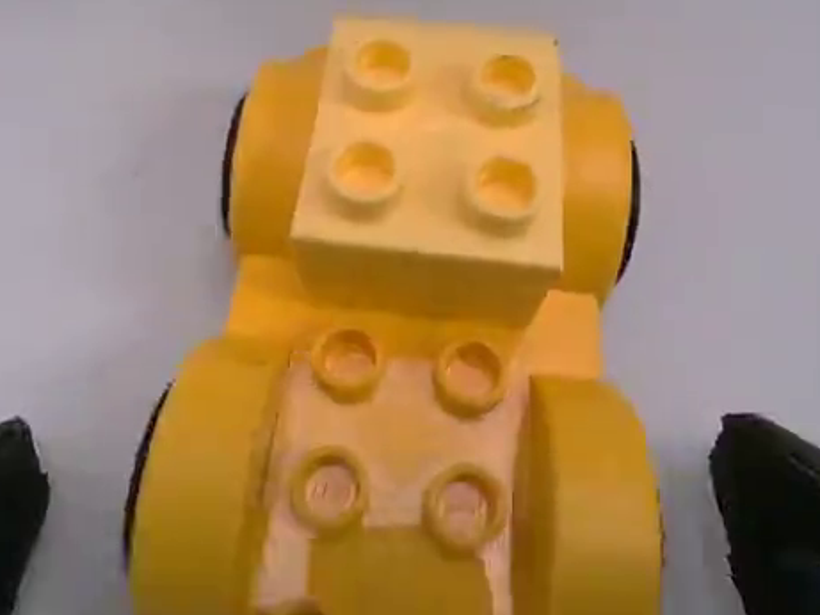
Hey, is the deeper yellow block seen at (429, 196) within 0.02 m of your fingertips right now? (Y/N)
N
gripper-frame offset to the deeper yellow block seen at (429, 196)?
0.006 m right / 0.037 m up / 0.005 m forward
